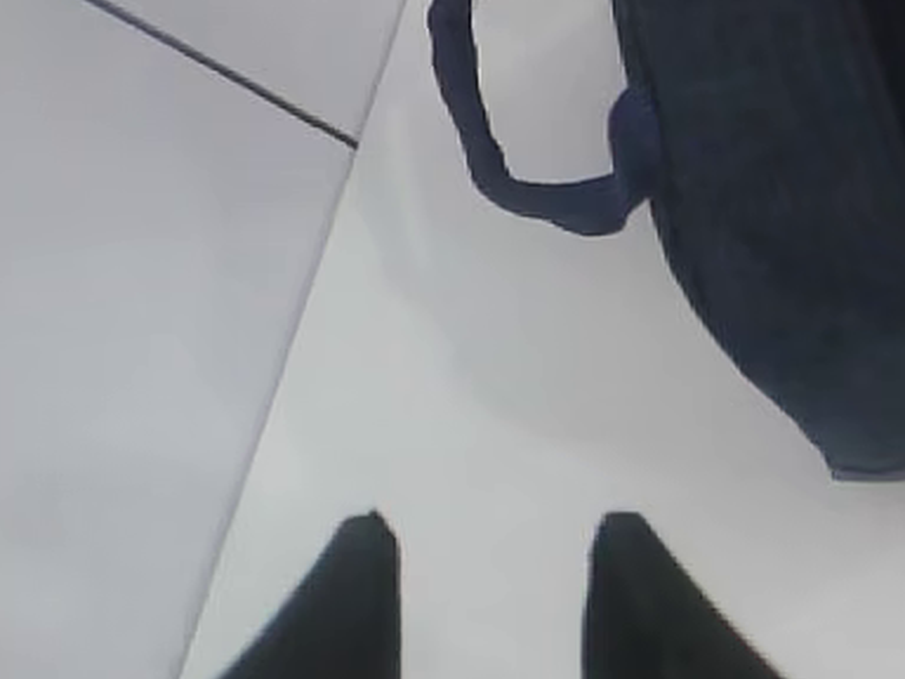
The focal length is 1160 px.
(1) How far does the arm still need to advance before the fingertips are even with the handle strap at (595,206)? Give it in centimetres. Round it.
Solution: 18 cm.
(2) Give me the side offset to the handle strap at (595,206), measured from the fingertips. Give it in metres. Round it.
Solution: 0.03 m right.
